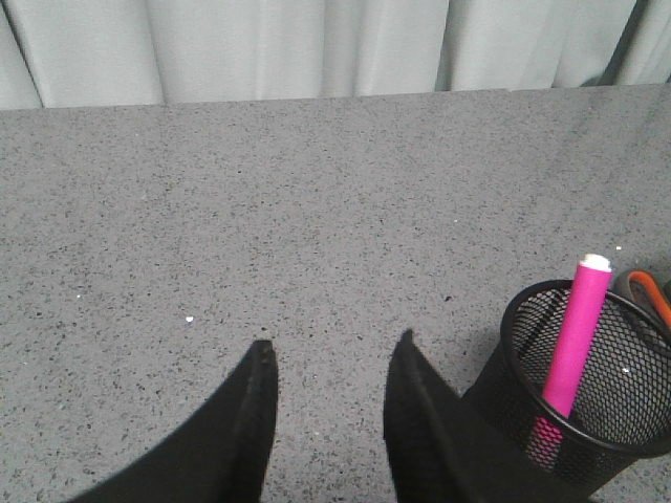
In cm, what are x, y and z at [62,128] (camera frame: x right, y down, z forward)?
(-23.6, -8.8, 44.9)

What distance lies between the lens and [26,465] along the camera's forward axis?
0.263 m

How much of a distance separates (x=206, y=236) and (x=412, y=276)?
0.156m

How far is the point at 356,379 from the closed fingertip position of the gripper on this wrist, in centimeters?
21.1

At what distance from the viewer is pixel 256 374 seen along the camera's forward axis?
9.3 cm

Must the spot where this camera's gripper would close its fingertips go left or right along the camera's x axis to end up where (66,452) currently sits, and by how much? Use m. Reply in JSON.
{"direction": "left", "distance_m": 0.139}

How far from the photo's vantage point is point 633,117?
0.588 m

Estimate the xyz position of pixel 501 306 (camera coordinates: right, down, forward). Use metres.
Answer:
(0.119, 0.054, 0.373)

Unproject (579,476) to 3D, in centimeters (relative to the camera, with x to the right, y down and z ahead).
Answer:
(11.0, 11.2, 23.7)

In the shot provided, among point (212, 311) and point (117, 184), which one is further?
point (117, 184)

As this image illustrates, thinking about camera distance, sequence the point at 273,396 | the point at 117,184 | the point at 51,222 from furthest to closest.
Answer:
1. the point at 117,184
2. the point at 51,222
3. the point at 273,396

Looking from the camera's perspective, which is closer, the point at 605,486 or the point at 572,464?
the point at 572,464

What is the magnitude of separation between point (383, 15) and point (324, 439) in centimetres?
38.2

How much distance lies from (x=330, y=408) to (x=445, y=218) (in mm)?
196

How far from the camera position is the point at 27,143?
0.431 m

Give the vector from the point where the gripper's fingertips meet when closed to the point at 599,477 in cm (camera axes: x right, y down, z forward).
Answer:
(12.0, 7.9, 12.1)

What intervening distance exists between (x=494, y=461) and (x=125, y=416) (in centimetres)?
26.5

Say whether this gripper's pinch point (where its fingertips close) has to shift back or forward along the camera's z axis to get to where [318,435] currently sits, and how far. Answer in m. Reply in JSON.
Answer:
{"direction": "forward", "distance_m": 0.176}

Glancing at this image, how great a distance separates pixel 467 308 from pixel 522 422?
5.27 inches

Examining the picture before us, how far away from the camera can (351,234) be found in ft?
1.333

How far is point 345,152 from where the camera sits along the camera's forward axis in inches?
18.84

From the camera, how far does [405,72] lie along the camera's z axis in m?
0.550

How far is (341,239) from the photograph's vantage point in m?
0.400

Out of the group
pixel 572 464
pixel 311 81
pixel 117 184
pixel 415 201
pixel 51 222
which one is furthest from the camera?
pixel 311 81

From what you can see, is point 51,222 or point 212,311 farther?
point 51,222

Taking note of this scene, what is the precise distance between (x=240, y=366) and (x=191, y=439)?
0.079ft

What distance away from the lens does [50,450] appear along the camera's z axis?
27.0 cm
